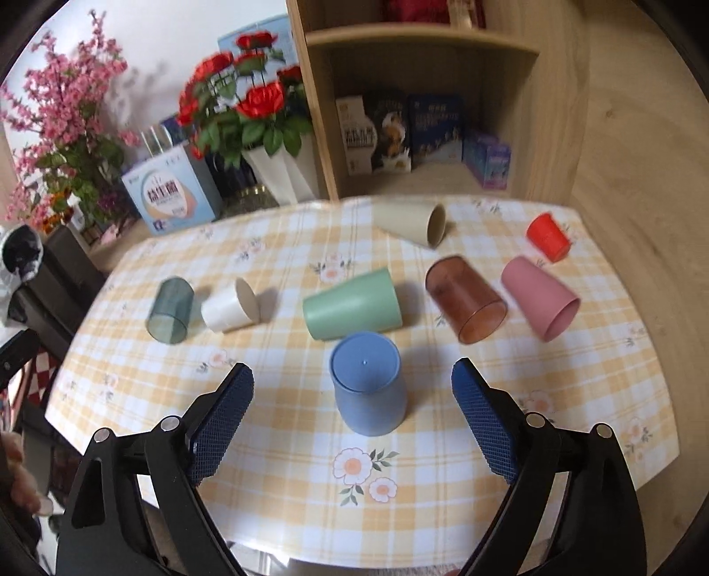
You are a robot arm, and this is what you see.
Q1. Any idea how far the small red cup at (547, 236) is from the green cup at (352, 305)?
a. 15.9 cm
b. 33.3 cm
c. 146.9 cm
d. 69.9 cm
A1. b. 33.3 cm

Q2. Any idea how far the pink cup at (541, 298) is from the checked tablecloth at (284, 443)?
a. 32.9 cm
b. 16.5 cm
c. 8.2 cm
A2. a. 32.9 cm

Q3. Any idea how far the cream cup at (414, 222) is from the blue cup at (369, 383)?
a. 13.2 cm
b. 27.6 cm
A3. b. 27.6 cm

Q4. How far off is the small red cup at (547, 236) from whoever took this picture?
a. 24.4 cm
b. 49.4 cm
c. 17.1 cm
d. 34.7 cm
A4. d. 34.7 cm

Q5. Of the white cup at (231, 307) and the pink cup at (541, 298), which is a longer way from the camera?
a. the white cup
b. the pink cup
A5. a. the white cup

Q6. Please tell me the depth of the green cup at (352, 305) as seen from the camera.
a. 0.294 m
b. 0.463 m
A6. a. 0.294 m

